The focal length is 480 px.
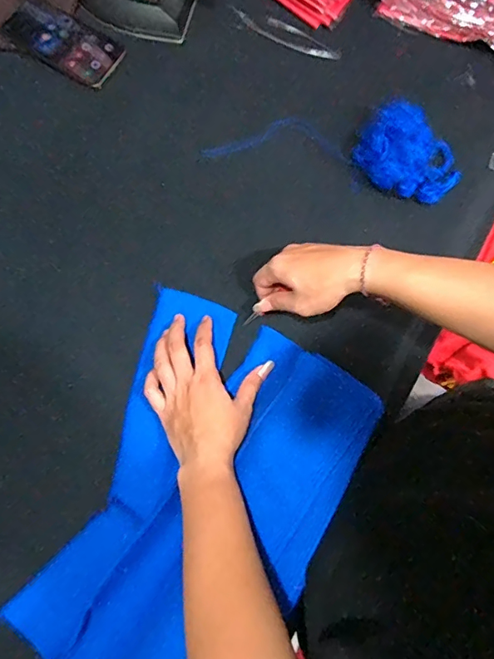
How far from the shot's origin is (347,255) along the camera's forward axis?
0.474 metres

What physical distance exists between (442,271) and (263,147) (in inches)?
13.13

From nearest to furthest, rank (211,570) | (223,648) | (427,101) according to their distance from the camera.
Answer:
1. (223,648)
2. (211,570)
3. (427,101)

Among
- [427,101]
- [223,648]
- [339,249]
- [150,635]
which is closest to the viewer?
[223,648]

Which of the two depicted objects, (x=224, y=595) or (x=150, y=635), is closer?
(x=224, y=595)

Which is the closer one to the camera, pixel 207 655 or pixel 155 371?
pixel 207 655

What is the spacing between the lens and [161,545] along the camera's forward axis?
0.577 metres

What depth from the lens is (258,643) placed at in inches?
14.00

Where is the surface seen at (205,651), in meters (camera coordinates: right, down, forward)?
(-0.030, 0.234, 0.352)

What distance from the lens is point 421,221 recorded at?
61.5 cm

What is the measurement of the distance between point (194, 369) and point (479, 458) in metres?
0.309

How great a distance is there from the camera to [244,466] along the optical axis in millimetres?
494

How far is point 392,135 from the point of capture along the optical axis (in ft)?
1.856

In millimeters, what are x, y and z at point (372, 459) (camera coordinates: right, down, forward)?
(137, 141, 517)

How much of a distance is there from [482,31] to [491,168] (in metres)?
0.181

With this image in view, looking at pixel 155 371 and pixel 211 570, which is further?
pixel 155 371

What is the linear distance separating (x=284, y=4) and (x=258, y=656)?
30.14 inches

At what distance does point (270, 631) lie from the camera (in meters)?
0.368

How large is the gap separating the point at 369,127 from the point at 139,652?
2.126 ft

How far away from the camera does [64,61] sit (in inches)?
25.72

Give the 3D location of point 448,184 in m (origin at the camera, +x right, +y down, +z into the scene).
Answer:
(0.251, -0.181, 0.585)

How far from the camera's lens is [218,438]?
1.606 ft

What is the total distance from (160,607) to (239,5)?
0.777m
